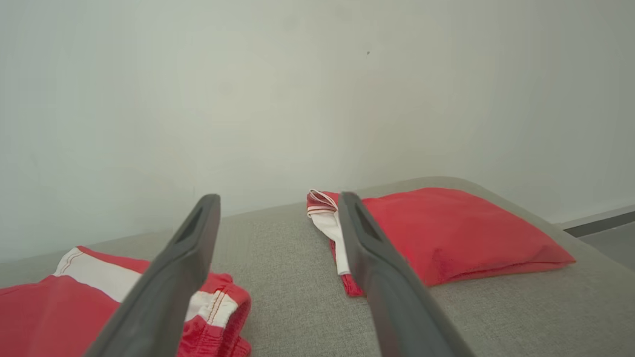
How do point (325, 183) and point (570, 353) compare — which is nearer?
point (570, 353)

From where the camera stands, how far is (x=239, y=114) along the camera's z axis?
569mm

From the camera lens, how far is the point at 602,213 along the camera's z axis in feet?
2.648

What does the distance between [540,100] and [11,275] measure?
980mm

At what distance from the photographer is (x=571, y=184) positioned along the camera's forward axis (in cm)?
76.8

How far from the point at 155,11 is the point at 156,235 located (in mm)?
381

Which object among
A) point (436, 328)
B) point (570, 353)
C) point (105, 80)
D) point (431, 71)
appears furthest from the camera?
point (431, 71)

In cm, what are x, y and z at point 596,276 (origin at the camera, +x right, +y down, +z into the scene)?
(25.7, 9.0, 28.0)

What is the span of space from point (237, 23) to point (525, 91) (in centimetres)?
60.2

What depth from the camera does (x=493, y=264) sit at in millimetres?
276

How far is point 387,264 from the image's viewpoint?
0.256 feet

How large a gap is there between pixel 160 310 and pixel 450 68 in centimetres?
67.7

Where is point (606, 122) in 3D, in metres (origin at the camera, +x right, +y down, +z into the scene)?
(0.674, -0.130, 0.730)

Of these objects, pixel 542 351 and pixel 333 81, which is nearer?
pixel 542 351

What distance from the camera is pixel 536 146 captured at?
28.14 inches

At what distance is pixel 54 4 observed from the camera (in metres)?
0.455

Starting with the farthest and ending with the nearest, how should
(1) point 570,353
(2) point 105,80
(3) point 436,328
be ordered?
(2) point 105,80 > (1) point 570,353 > (3) point 436,328

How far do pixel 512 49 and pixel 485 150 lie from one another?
0.207 m

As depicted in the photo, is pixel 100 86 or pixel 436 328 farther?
pixel 100 86

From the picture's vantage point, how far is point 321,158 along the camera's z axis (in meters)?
0.628

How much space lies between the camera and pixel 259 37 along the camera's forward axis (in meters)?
0.537

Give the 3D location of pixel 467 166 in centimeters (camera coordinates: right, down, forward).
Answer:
(33.3, -2.6, 69.7)

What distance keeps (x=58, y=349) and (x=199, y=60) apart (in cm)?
47.3
